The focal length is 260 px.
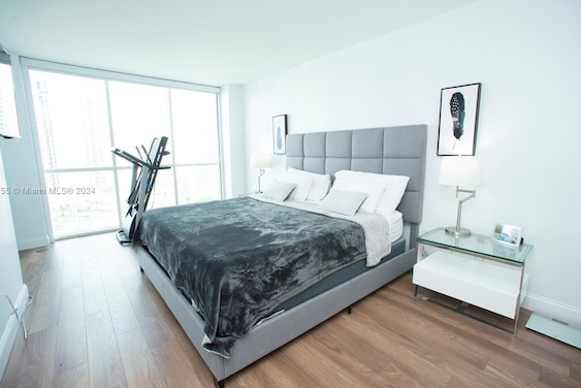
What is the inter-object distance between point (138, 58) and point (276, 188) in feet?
8.43

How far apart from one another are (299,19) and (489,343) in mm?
3134

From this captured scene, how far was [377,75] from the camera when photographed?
3.05m

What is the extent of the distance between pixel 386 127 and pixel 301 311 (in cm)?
218

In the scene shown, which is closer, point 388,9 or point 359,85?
point 388,9

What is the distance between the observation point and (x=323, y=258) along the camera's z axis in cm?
193

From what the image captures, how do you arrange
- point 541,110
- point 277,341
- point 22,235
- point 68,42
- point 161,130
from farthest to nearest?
point 161,130 > point 22,235 > point 68,42 > point 541,110 > point 277,341

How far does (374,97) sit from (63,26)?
11.0 feet

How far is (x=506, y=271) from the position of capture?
7.25 ft

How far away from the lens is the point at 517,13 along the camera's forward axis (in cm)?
206

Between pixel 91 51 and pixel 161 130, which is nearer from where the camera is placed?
pixel 91 51

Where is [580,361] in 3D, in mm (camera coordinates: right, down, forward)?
(1841, 1063, 1660)

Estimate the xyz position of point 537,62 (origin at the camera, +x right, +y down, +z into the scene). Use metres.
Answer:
(1.91, -1.02, 2.01)

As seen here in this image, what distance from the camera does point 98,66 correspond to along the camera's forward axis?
12.9 ft

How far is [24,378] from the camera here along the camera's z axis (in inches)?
63.6

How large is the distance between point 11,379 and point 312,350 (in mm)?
1836

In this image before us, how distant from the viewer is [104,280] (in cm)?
282

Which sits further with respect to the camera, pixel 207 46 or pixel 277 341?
pixel 207 46

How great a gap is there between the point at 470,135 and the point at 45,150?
18.0ft

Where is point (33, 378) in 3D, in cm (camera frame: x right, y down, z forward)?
(-155, 111, 162)

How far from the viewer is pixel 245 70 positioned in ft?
13.9

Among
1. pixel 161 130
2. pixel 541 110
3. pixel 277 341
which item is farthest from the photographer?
pixel 161 130

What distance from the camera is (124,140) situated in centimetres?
452
